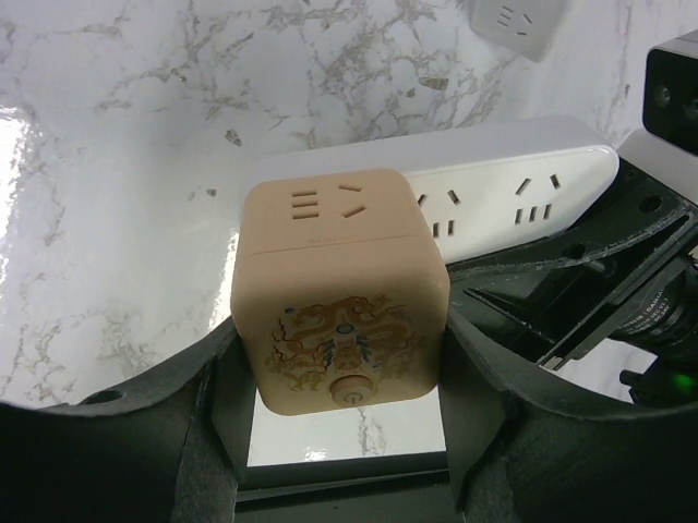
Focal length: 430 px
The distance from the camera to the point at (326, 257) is 11.0 centimetres.
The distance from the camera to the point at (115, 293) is 23.3 centimetres.
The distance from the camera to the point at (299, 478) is 33.2 centimetres.
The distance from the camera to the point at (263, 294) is 10.4 centimetres.
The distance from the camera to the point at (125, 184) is 22.2 centimetres.
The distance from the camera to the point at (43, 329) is 22.0 centimetres.
